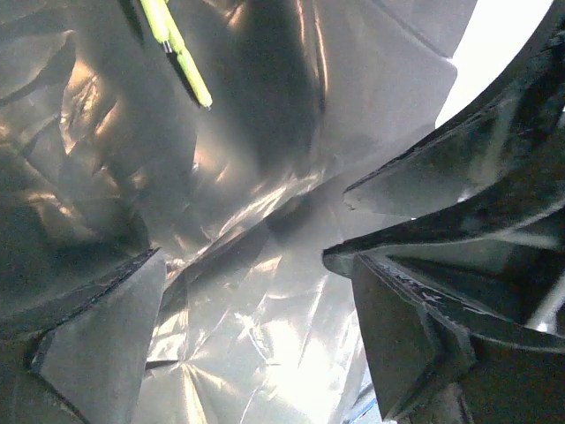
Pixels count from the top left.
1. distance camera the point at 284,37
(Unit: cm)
About 17 cm from the camera.
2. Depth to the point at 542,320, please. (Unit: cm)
12 cm or so.
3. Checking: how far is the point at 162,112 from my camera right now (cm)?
The camera is 15 cm from the point at 162,112.
